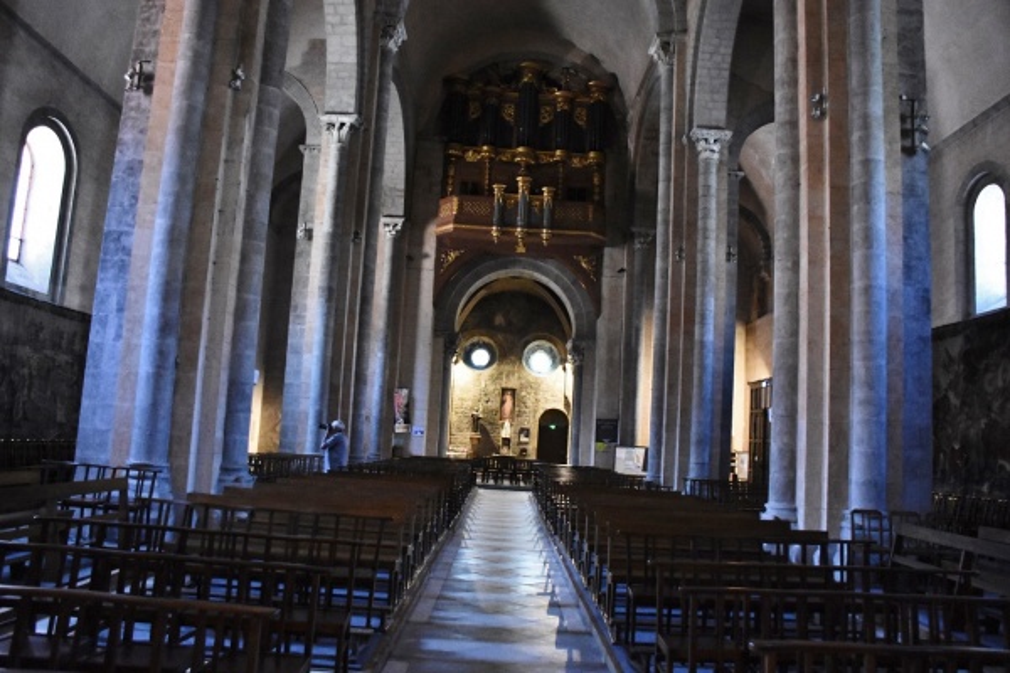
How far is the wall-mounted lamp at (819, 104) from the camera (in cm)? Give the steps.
Edge pixels: (818, 92), (818, 120)
Physical span ≈ 33.2 cm
Span in pixels = 120 - 92 = 28 px
Focal length ≈ 830 px
Distance from the camera = focal length · physical span / span in pixels = 830 · 33.2 / 28 = 984.1 cm
